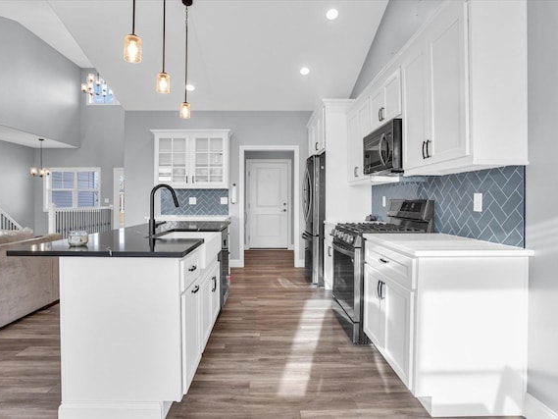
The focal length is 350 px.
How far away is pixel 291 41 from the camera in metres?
4.57

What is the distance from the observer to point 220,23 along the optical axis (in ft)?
14.0

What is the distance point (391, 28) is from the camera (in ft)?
13.1

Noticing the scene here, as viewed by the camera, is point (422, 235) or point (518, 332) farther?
point (422, 235)

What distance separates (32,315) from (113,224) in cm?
619

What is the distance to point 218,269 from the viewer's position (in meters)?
3.15

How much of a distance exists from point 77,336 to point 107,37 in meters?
4.06

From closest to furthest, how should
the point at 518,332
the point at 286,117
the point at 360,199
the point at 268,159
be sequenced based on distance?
1. the point at 518,332
2. the point at 360,199
3. the point at 286,117
4. the point at 268,159

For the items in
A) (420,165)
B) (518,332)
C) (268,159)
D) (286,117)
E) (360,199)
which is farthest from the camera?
(268,159)

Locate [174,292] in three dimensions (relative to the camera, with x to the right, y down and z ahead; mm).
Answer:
(-550, 436, 1799)

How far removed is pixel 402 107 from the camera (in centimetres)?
272

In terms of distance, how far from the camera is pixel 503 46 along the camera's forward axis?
6.20 feet

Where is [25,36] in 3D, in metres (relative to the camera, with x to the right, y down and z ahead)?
(-5.40, -3.67, 7.21)

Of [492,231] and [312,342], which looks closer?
[492,231]

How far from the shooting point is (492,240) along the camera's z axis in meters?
2.20

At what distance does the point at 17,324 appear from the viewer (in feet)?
10.4

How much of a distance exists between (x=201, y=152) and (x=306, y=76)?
2093 mm

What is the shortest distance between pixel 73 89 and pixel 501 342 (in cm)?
1034

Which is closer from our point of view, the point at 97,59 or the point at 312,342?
the point at 312,342

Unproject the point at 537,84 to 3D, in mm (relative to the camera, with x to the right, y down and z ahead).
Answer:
(1345, -648, 1847)

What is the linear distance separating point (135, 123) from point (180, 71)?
1577mm

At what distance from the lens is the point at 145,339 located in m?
1.80

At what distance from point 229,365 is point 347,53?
4.21 meters
